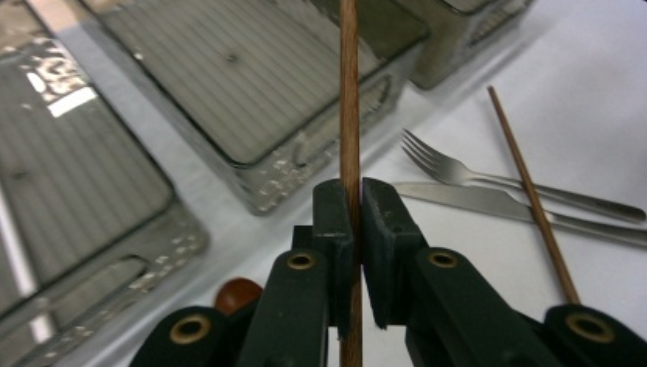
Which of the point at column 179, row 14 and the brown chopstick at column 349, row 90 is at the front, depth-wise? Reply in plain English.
When the point at column 179, row 14 and the brown chopstick at column 349, row 90 are compared by distance to the camera, the closer is the brown chopstick at column 349, row 90.

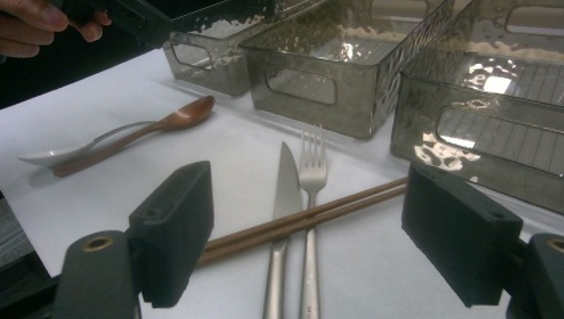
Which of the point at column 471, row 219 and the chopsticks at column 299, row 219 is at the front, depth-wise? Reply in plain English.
When the point at column 471, row 219 and the chopsticks at column 299, row 219 are compared by distance to the camera, the closer is the point at column 471, row 219.

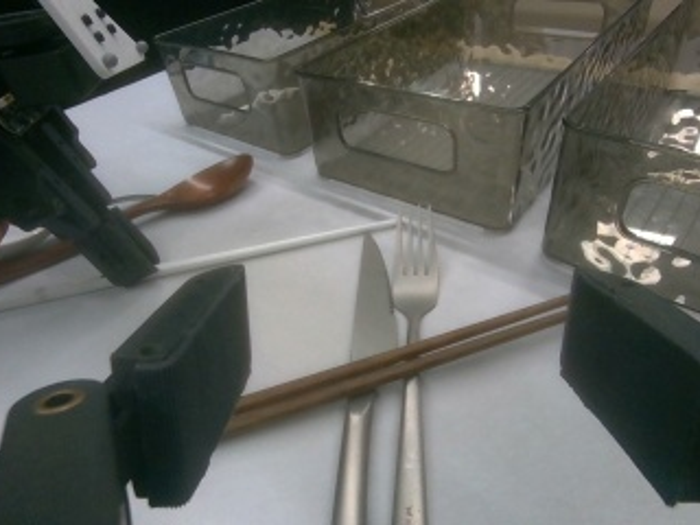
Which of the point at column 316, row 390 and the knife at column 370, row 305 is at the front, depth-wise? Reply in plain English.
When the point at column 316, row 390 and the knife at column 370, row 305 are compared by distance to the camera, the closer is the point at column 316, row 390.

